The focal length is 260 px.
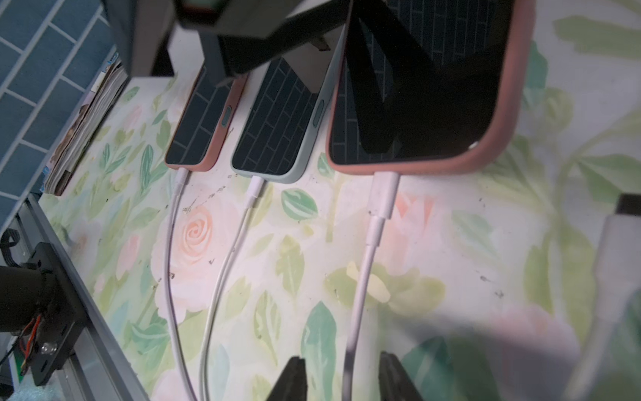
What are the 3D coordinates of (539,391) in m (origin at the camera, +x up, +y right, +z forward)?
(-0.069, 0.085, 0.090)

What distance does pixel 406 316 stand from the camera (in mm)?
122

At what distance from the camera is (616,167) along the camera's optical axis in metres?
0.10

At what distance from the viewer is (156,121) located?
34.5cm

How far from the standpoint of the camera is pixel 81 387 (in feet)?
0.75

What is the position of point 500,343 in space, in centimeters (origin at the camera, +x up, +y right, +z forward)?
(-5.7, 7.7, 10.1)

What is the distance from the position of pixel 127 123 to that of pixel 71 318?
24.8 cm

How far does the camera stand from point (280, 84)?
0.22 metres

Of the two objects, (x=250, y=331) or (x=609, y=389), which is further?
(x=250, y=331)

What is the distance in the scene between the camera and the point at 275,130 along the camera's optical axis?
0.21 m

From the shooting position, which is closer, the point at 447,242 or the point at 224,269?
the point at 447,242

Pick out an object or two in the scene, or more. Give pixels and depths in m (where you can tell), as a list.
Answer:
- white charging cable (365, 267)
- mint-cased phone (279, 136): 0.202 m
- loose connector (634, 219): 0.066 m

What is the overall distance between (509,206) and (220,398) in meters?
0.20

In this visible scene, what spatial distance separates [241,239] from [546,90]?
206 millimetres

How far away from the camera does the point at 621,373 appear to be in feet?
0.27

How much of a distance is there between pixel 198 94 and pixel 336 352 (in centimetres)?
26.9

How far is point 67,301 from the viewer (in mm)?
272

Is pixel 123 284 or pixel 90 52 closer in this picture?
pixel 123 284
